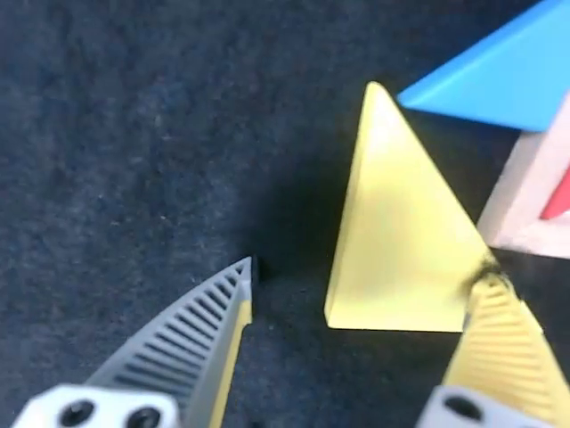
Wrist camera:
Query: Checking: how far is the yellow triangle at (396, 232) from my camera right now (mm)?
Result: 111 millimeters
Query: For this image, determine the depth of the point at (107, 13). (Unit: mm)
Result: 86 millimeters
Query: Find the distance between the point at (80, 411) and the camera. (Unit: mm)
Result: 71 millimeters
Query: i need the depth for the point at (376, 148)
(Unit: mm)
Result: 100 millimeters
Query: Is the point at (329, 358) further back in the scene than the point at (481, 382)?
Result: yes
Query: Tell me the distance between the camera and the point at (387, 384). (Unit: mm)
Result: 149 millimeters
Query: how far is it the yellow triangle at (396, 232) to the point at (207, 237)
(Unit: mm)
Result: 53 millimeters
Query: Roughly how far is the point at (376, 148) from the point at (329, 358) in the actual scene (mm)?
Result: 79 millimeters
